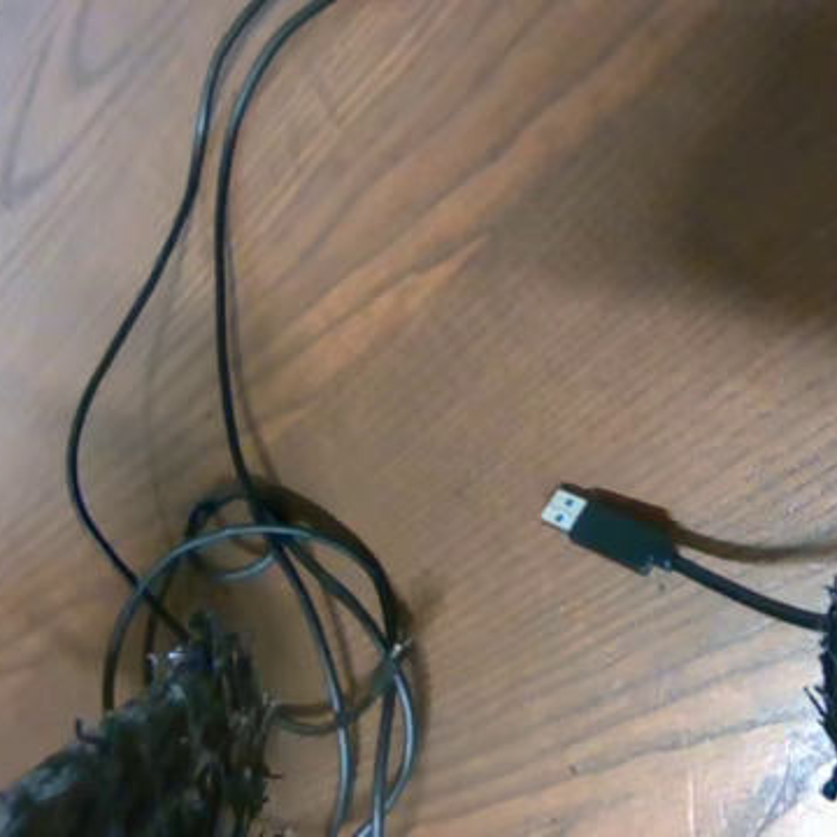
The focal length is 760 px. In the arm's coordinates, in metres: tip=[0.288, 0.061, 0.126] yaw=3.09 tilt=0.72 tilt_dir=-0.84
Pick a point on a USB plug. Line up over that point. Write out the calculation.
USB plug: pixel (598, 533)
Where the gripper would land: (776, 565)
Gap right in the image ≈ -0.053 m
Gap up in the image ≈ 0.006 m
Image right, in the arm's axes = (cos(yaw), sin(yaw)) = (cos(3.09), sin(3.09)) = (-0.999, 0.052)
Image up, in the arm's axes = (-sin(yaw), cos(yaw)) = (-0.052, -0.999)
Move = gap right × image right + gap up × image up = -0.053 × (-0.999, 0.052) + 0.006 × (-0.052, -0.999) = (0.053, -0.009) m
New position = tip + move = (0.288, 0.061) + (0.053, -0.009) = (0.341, 0.052) m
Length of the move = √(0.053² + (-0.009)²) = 0.054 m
Lined up already (within 0.02 m)? 0.054 ≥ 0.02, so no
